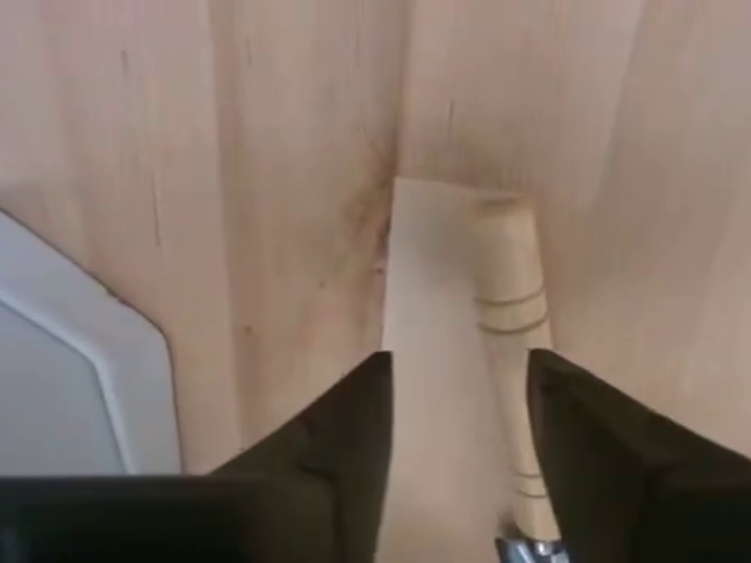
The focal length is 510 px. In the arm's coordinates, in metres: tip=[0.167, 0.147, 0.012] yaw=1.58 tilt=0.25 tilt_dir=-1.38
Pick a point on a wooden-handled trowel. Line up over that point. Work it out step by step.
Wooden-handled trowel: pixel (512, 335)
Where the gripper would land: (473, 336)
Offset right in the picture ≈ 0.010 m
Offset up in the picture ≈ 0.004 m
Picture right, in the arm's axes = (cos(yaw), sin(yaw)) = (cos(1.58), sin(1.58)) = (-0.009, 1.000)
Picture up, in the arm's axes = (-sin(yaw), cos(yaw)) = (-1.000, -0.009)
Move = offset right × picture right + offset up × picture up = 0.010 × (-0.009, 1.000) + 0.004 × (-1.000, -0.009) = (-0.004, 0.010) m
Goal = tip + move = (0.167, 0.147) + (-0.004, 0.010) = (0.163, 0.157) m
Distance to move = √((-0.004)² + 0.010²) = 0.011 m
Lined up already (within 0.02 m)? 0.011 < 0.02, so yes
